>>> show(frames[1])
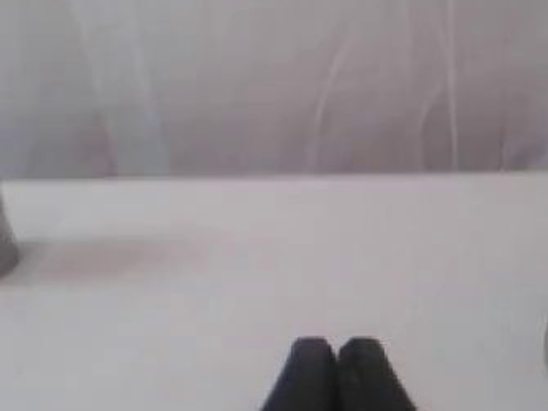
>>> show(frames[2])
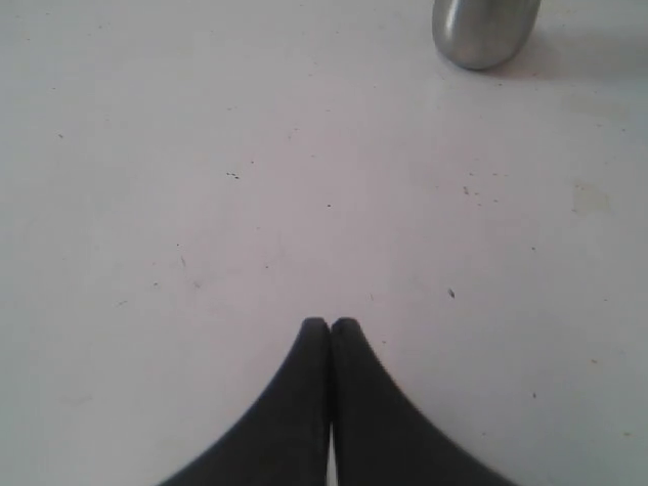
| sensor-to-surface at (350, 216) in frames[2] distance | 30.2 centimeters |
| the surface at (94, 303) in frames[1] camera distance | 65.3 centimeters |
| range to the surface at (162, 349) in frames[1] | 59.0 centimeters |
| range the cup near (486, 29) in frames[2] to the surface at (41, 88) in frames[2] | 32.8 centimeters |
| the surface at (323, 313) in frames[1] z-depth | 61.2 centimeters |
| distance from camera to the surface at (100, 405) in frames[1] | 54.4 centimeters |
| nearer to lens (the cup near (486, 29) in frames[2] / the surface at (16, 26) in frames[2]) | the cup near (486, 29) in frames[2] |
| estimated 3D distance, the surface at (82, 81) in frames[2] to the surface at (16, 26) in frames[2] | 11.5 centimeters |
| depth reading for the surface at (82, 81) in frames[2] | 38.0 centimeters |
